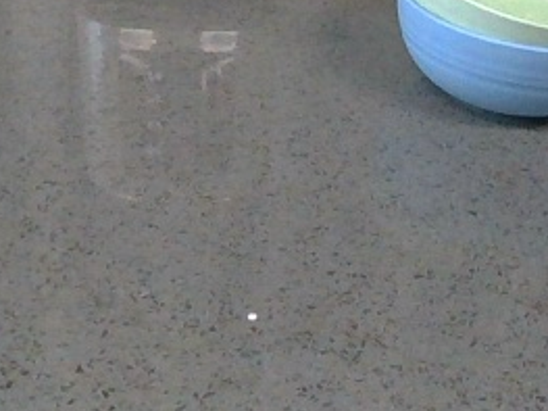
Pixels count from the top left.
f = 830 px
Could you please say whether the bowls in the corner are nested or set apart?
They are nested together.
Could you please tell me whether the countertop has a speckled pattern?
Yes, the countertop is speckled.
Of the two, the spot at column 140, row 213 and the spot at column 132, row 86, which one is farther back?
the spot at column 132, row 86
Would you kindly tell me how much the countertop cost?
Sorry, the photo can't show that.
